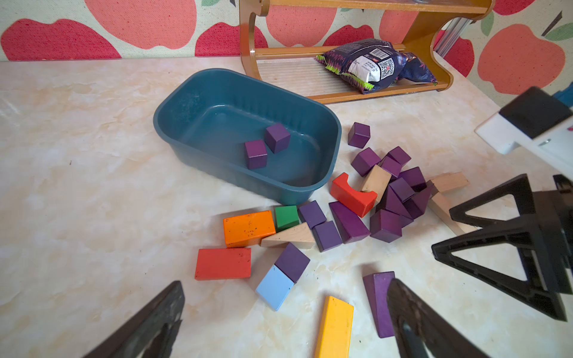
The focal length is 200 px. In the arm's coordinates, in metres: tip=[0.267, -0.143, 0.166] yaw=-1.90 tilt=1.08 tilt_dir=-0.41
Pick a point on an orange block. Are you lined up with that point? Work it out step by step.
Orange block: at (247, 228)
Spot straight below the gripper: (262, 308)
Error right in the picture ≈ -0.023 m
Error up in the picture ≈ 0.074 m
Picture right, in the arm's axes = (cos(yaw), sin(yaw)) = (cos(-1.90), sin(-1.90)) = (-0.323, -0.946)
Picture up, in the arm's axes = (-sin(yaw), cos(yaw)) = (0.946, -0.323)
Move = error right × picture right + error up × picture up = -0.023 × (-0.323, -0.946) + 0.074 × (0.946, -0.323) = (0.077, -0.002) m
Goal = tip + move = (0.267, -0.143) + (0.077, -0.002) = (0.344, -0.145) m
Distance to move = √(0.077² + (-0.002)²) = 0.077 m
Lined up (within 0.02 m)? 0.077 ≥ 0.02, so no
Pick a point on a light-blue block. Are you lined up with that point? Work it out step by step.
Light-blue block: at (275, 286)
Spot straight below the gripper: (262, 308)
Error right in the picture ≈ 0.011 m
Error up in the picture ≈ 0.017 m
Picture right, in the arm's axes = (cos(yaw), sin(yaw)) = (cos(-1.90), sin(-1.90)) = (-0.323, -0.946)
Picture up, in the arm's axes = (-sin(yaw), cos(yaw)) = (0.946, -0.323)
Move = error right × picture right + error up × picture up = 0.011 × (-0.323, -0.946) + 0.017 × (0.946, -0.323) = (0.013, -0.016) m
Goal = tip + move = (0.267, -0.143) + (0.013, -0.016) = (0.280, -0.159) m
Distance to move = √(0.013² + (-0.016)²) = 0.021 m
Lined up (within 0.02 m)? 0.021 ≥ 0.02, so no
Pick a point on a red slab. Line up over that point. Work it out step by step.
Red slab: at (221, 264)
Spot straight below the gripper: (262, 308)
Error right in the picture ≈ -0.048 m
Error up in the picture ≈ 0.039 m
Picture right, in the arm's axes = (cos(yaw), sin(yaw)) = (cos(-1.90), sin(-1.90)) = (-0.323, -0.946)
Picture up, in the arm's axes = (-sin(yaw), cos(yaw)) = (0.946, -0.323)
Move = error right × picture right + error up × picture up = -0.048 × (-0.323, -0.946) + 0.039 × (0.946, -0.323) = (0.052, 0.033) m
Goal = tip + move = (0.267, -0.143) + (0.052, 0.033) = (0.319, -0.110) m
Distance to move = √(0.052² + 0.033²) = 0.062 m
Already lined up (within 0.02 m)? 0.062 ≥ 0.02, so no
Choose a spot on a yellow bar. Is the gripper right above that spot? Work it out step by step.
Yellow bar: at (339, 331)
Spot straight below the gripper: (262, 308)
Error right in the picture ≈ 0.080 m
Error up in the picture ≈ -0.020 m
Picture right, in the arm's axes = (cos(yaw), sin(yaw)) = (cos(-1.90), sin(-1.90)) = (-0.323, -0.946)
Picture up, in the arm's axes = (-sin(yaw), cos(yaw)) = (0.946, -0.323)
Move = error right × picture right + error up × picture up = 0.080 × (-0.323, -0.946) + (-0.020) × (0.946, -0.323) = (-0.045, -0.069) m
Goal = tip + move = (0.267, -0.143) + (-0.045, -0.069) = (0.222, -0.212) m
Distance to move = √((-0.045)² + (-0.069)²) = 0.082 m
Lined up (within 0.02 m)? 0.082 ≥ 0.02, so no
